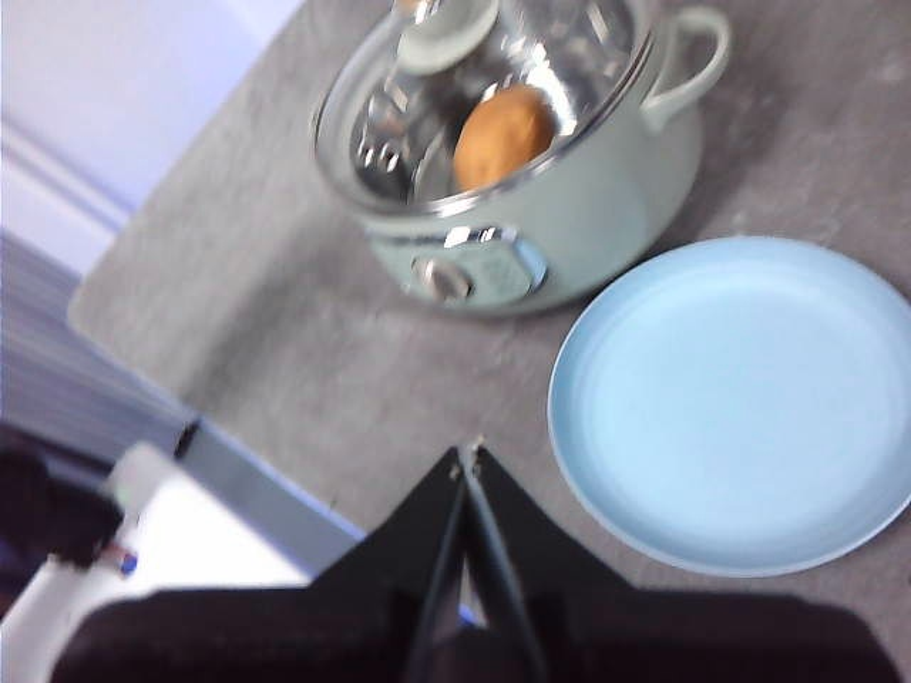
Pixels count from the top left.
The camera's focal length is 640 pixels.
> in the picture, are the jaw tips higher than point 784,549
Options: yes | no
yes
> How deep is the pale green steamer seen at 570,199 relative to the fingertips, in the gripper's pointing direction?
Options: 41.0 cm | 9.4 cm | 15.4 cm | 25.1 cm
25.1 cm
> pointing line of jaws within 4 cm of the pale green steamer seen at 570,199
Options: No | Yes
No
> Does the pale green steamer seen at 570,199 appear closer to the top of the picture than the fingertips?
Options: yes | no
yes
